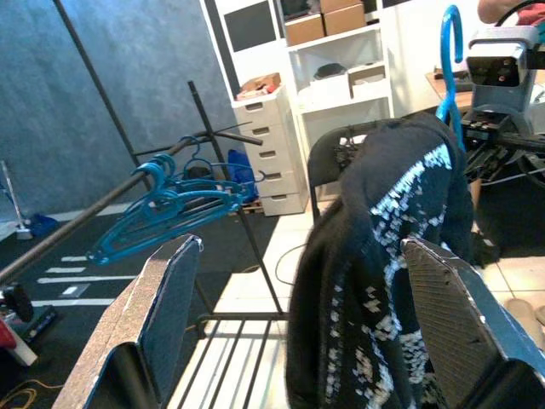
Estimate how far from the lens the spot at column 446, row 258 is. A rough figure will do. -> About 9 cm.
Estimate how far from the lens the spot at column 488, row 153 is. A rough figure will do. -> About 31 cm.
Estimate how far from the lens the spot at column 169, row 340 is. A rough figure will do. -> About 8 cm.
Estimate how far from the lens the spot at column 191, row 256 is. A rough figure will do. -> About 10 cm.
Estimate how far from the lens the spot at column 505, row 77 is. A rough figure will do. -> About 30 cm.
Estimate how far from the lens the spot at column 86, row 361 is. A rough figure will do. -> About 6 cm.
